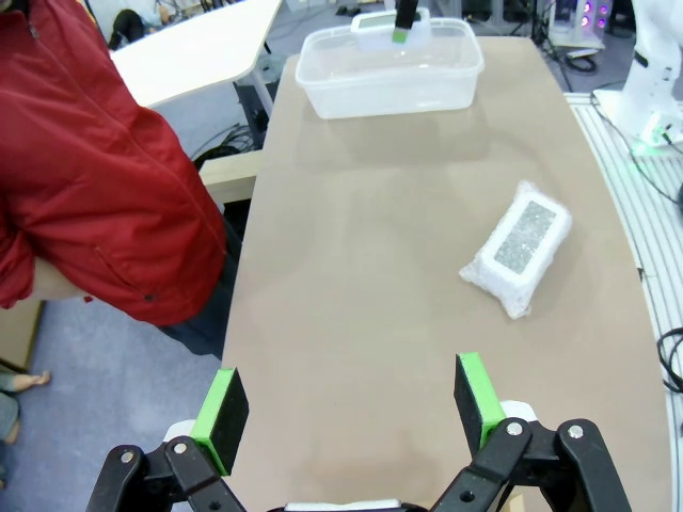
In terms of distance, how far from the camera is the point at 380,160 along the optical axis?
0.63 m

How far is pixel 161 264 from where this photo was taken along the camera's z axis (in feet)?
1.94

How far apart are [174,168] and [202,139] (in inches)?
72.69

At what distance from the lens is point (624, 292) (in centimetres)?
44.0

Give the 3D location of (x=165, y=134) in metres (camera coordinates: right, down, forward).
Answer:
(-0.303, -0.216, 0.583)

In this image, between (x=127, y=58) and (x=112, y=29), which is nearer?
(x=127, y=58)

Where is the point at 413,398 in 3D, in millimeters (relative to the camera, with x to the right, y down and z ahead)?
(81, 161, 438)

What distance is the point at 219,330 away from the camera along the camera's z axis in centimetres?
80.5

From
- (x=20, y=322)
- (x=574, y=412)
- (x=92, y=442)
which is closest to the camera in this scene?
(x=574, y=412)

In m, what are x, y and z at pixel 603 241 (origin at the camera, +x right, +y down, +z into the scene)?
(0.379, -0.032, 0.483)

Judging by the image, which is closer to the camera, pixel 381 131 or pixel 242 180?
pixel 381 131

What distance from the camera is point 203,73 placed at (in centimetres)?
92.9

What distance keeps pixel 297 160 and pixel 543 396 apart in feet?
1.75

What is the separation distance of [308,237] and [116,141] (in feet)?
1.06

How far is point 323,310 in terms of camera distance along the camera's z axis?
51.5 cm

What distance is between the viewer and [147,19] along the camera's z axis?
3192 millimetres

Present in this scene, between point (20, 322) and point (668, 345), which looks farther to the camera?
point (20, 322)

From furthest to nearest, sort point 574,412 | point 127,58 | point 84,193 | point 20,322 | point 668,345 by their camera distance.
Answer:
1. point 20,322
2. point 127,58
3. point 668,345
4. point 84,193
5. point 574,412

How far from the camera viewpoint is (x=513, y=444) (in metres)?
0.09

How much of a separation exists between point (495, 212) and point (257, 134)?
1.57 m

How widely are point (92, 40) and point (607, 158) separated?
1000 millimetres

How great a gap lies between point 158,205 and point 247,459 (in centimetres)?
39.4

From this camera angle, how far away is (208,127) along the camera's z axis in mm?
2270
